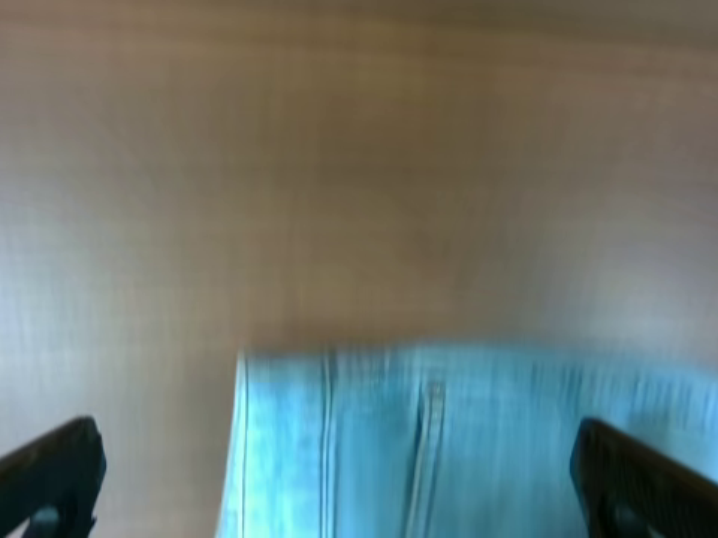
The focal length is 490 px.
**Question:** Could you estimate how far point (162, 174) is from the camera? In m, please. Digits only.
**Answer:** 0.240

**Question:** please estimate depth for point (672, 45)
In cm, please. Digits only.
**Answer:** 30.5

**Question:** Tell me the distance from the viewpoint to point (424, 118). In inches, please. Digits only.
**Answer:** 10.6

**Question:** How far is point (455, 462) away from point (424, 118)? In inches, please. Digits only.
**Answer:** 7.3

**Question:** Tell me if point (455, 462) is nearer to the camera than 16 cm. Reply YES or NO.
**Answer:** NO

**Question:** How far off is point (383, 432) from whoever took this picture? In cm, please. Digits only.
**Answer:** 24.7

